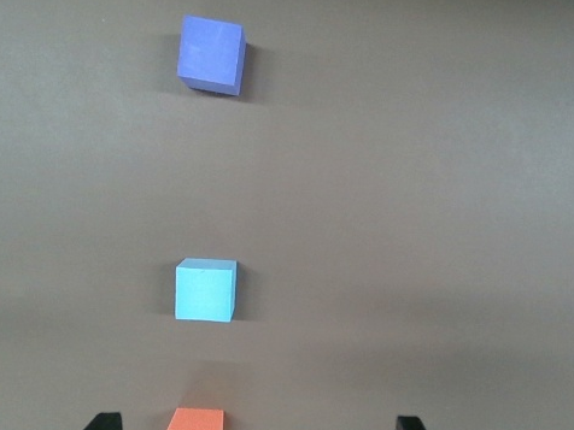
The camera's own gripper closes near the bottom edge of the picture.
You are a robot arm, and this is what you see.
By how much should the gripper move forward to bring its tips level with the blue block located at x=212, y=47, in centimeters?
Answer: 34.2 cm
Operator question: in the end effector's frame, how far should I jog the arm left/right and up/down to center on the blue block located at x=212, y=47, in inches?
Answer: left: 2.8 in and up: 9.3 in
